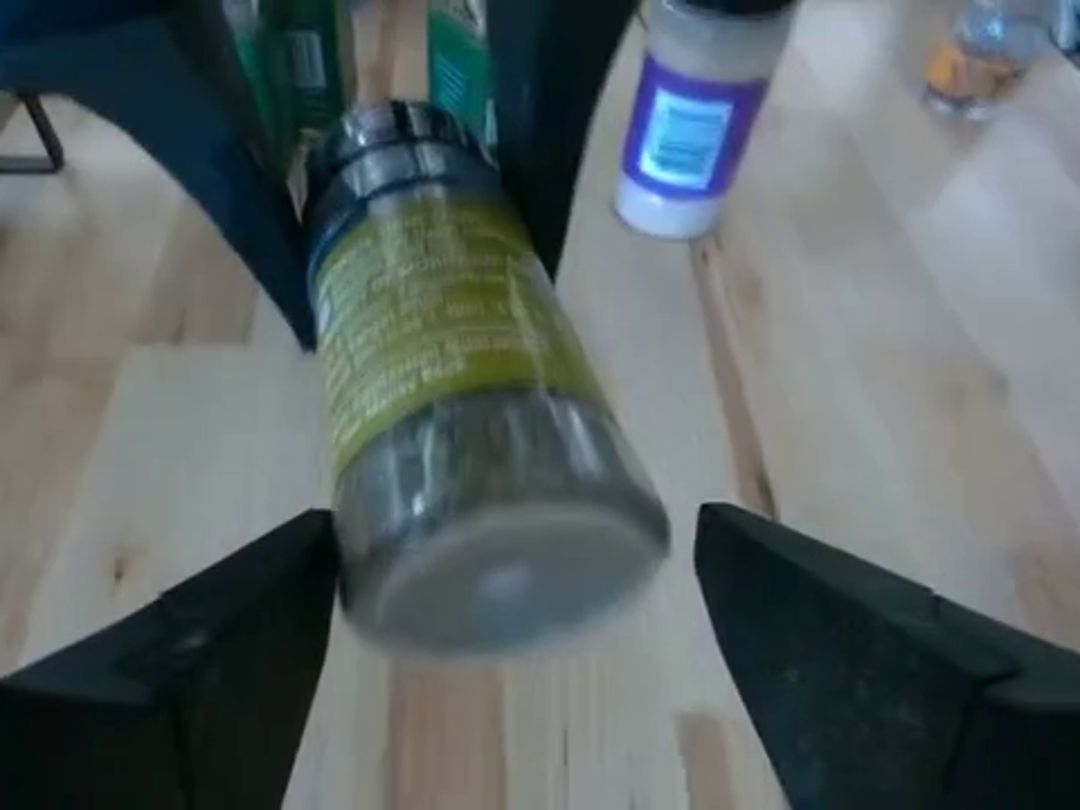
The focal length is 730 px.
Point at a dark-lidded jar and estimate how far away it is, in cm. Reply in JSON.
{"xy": [500, 518], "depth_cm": 8.2}
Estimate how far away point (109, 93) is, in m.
0.11
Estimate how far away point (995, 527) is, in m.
0.22
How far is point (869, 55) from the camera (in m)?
0.39
